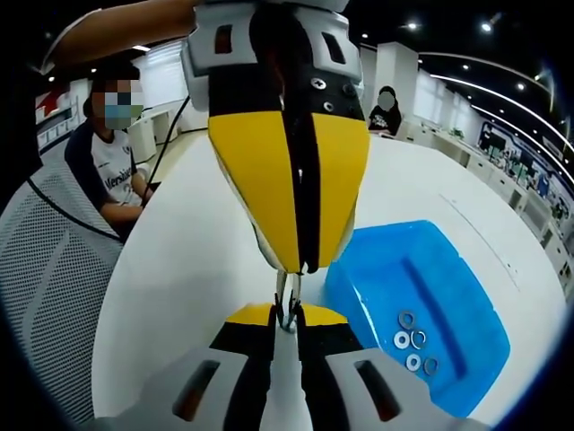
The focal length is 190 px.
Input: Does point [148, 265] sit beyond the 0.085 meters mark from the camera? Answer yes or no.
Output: Yes
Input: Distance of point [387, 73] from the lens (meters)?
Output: 2.619 meters
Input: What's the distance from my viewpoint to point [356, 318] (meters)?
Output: 0.097 meters
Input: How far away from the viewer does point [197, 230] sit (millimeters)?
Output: 203 millimeters
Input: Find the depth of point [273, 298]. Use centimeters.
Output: 14.6 centimeters
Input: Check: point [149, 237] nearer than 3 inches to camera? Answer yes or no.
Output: No
